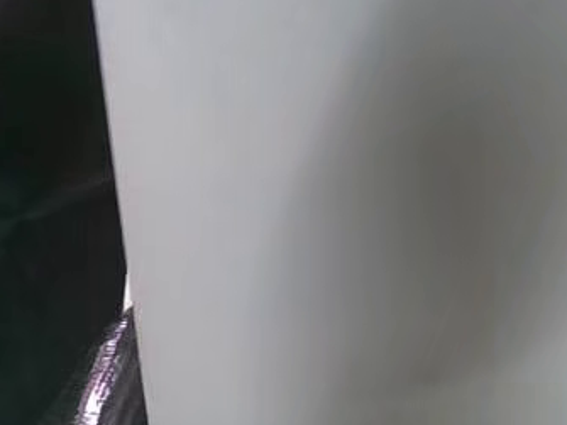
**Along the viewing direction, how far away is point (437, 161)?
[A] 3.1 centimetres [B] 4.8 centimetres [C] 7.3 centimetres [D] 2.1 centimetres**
B

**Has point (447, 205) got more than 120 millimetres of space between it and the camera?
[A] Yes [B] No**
B

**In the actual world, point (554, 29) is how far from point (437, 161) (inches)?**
0.4 inches.

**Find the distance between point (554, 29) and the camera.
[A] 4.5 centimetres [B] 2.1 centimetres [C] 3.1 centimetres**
A

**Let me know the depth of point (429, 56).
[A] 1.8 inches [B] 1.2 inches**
A

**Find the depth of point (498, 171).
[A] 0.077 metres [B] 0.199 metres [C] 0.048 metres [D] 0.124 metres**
C

